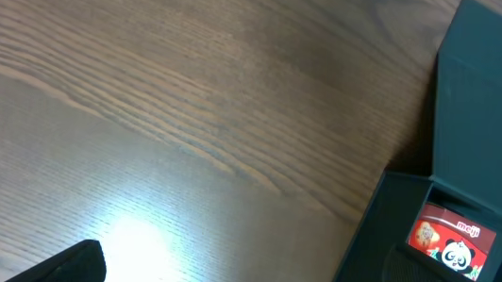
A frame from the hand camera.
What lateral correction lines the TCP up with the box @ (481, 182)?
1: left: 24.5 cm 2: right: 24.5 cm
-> 2
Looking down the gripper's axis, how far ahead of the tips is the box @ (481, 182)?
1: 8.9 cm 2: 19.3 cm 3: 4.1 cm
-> 2
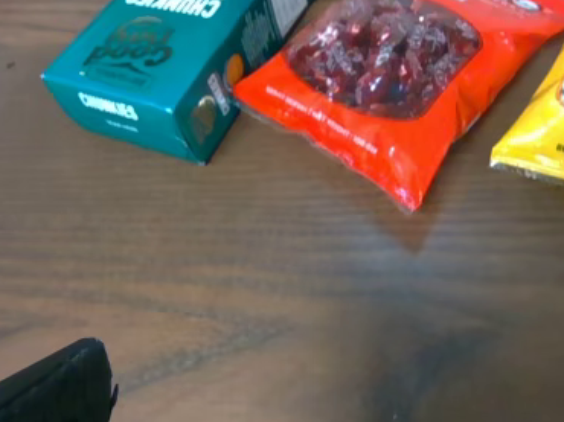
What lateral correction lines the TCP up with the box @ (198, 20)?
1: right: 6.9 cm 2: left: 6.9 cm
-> 2
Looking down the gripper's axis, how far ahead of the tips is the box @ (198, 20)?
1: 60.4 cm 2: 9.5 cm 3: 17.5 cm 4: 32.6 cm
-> 3
